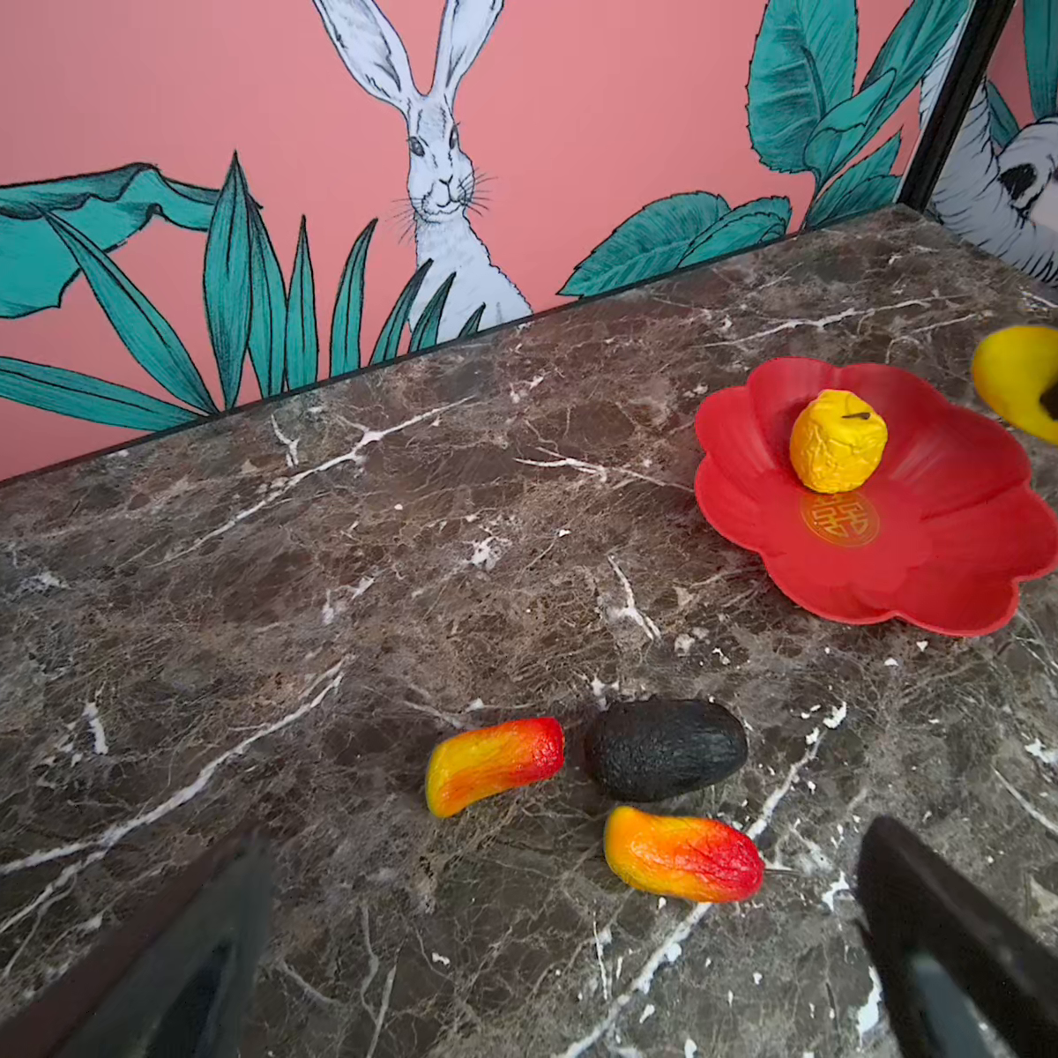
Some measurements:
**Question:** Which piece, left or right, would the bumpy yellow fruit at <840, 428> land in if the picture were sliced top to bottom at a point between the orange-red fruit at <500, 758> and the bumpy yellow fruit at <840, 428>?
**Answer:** right

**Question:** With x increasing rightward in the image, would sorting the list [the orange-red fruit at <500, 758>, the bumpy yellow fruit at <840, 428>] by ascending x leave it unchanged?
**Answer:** yes

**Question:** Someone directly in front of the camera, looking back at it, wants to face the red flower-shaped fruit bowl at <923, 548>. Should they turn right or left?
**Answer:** left

